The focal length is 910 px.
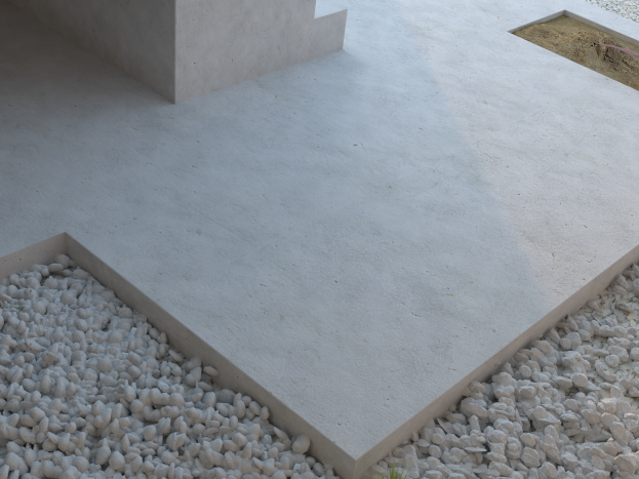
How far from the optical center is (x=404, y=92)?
150 inches

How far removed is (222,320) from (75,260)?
571mm

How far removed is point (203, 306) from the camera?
2.56 metres

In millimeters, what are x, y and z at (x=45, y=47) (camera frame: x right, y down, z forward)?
(-1095, -763, 3764)

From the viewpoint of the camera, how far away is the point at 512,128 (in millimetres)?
3658

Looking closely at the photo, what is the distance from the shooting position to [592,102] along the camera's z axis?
3.95 meters

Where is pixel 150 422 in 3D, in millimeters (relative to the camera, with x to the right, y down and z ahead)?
(-438, 473, 2337)

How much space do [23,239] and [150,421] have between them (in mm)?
752

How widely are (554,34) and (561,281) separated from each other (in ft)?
6.75

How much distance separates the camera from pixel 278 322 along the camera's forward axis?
2.54 metres

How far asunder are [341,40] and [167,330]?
1.94m

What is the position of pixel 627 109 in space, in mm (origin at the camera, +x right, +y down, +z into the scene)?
(1337, -565, 3932)

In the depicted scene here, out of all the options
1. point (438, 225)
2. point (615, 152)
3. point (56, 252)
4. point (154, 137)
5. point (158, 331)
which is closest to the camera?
point (158, 331)

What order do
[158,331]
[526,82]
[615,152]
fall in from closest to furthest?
[158,331], [615,152], [526,82]

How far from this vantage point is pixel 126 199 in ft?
9.68

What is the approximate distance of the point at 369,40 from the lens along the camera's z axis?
420cm

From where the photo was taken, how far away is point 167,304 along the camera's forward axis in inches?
101

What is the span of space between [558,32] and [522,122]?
105 cm

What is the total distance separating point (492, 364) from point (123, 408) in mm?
1027

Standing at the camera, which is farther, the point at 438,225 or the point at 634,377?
the point at 438,225

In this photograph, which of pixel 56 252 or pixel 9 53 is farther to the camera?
pixel 9 53

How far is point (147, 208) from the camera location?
292cm

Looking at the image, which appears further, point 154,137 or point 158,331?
point 154,137
